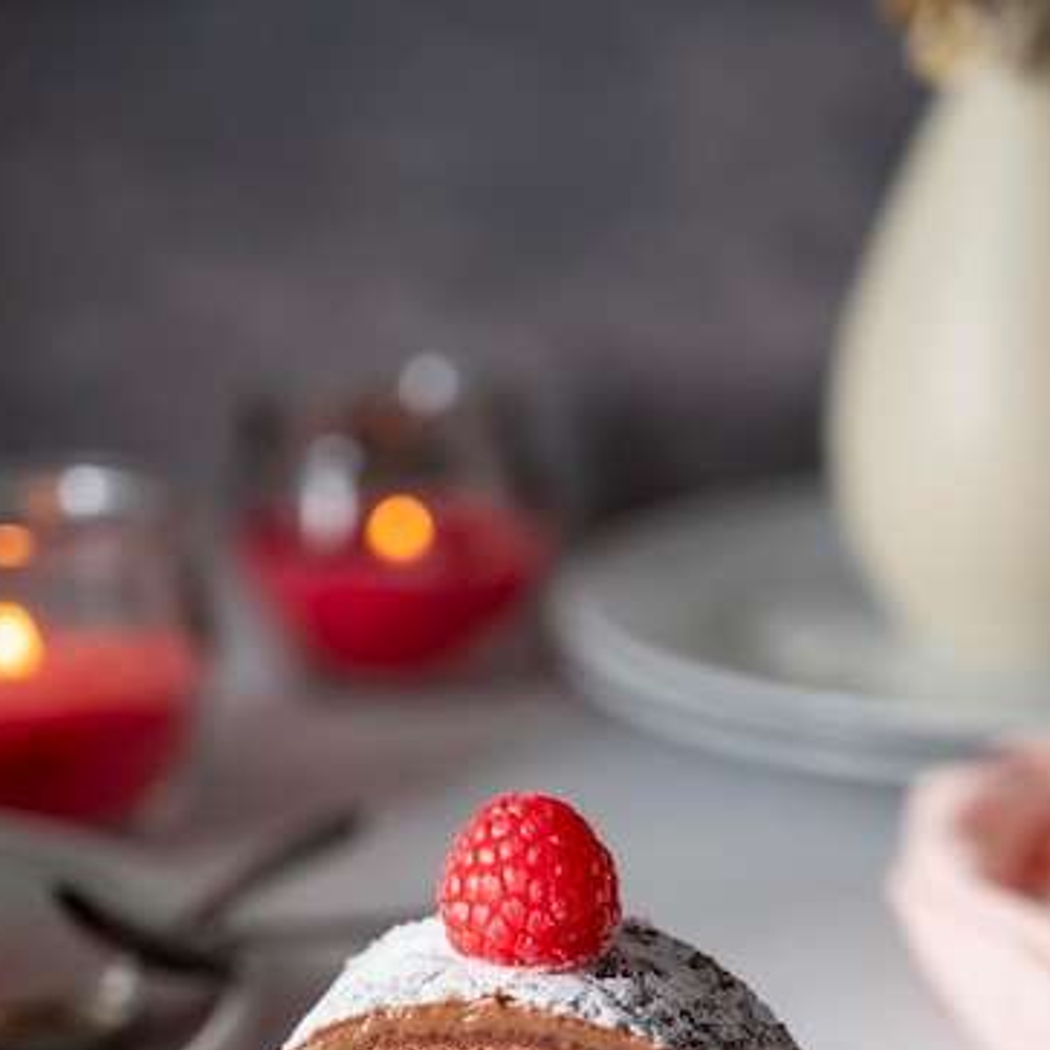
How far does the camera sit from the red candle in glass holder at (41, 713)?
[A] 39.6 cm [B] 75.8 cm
[B] 75.8 cm

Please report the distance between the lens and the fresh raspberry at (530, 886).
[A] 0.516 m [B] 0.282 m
[A] 0.516 m

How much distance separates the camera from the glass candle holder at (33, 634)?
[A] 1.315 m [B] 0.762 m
[B] 0.762 m

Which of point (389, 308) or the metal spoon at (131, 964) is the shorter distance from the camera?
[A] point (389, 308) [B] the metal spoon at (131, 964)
[B] the metal spoon at (131, 964)

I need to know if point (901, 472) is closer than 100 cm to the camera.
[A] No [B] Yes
[B] Yes

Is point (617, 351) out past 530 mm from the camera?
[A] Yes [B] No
[A] Yes

